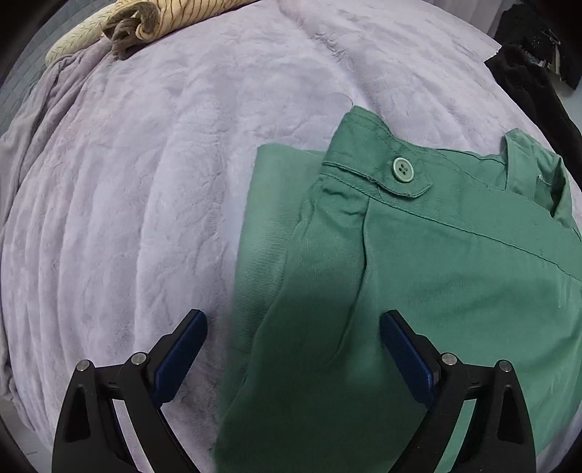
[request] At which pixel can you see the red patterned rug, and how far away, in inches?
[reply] can't see any red patterned rug
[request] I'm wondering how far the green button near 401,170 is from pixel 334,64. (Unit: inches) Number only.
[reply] 5.4
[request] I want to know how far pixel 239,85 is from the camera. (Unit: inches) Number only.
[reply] 6.2
